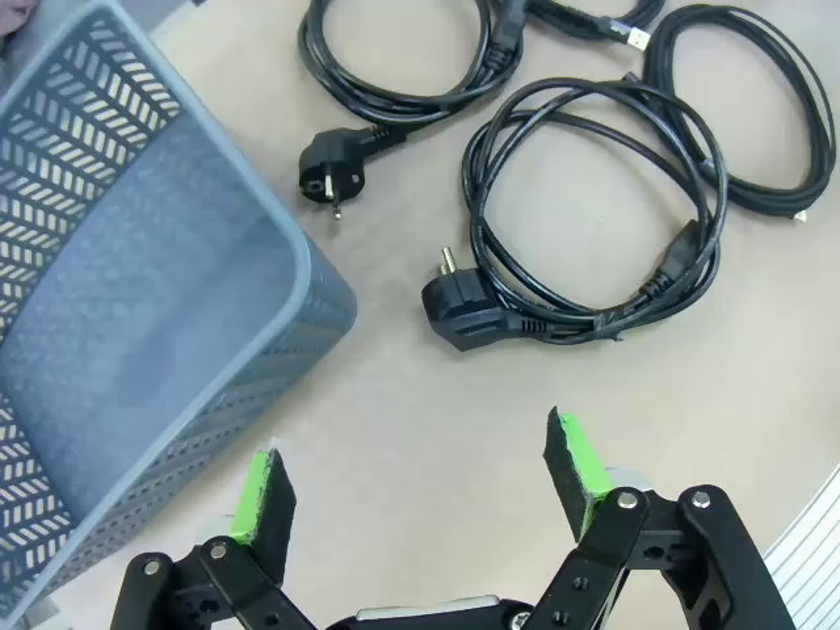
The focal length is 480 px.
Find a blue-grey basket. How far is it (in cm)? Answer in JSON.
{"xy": [155, 328], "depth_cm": 27.9}
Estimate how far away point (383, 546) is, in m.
0.262
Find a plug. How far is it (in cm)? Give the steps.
Location: (465, 311)
Endpoints: (437, 334), (492, 284)
Apparent size = √((492 - 437)² + (334 - 284)²) = 74 px
True size ≈ 3.7 cm
Distance = focal length × true size / apparent size = 480 × 3.7 / 74 = 24.0 cm
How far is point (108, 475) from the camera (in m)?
0.275
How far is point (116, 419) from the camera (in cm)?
27.7
